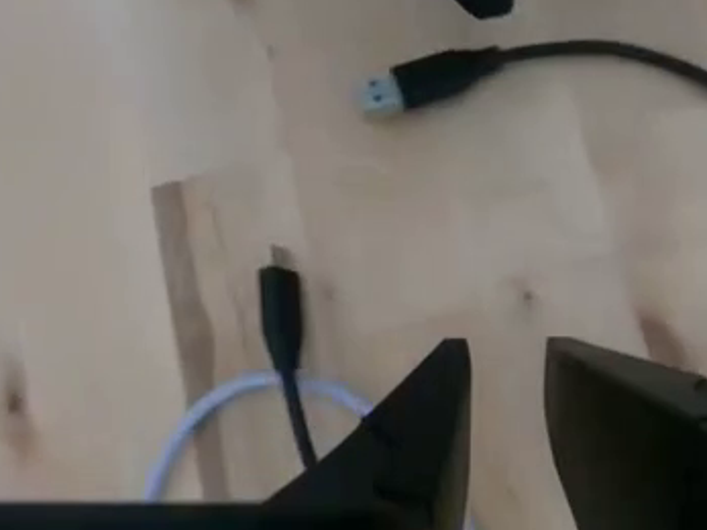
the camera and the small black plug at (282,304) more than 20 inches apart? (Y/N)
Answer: N.
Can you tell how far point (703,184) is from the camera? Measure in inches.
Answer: 7.1 inches.
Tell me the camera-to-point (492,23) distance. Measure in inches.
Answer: 7.8 inches.
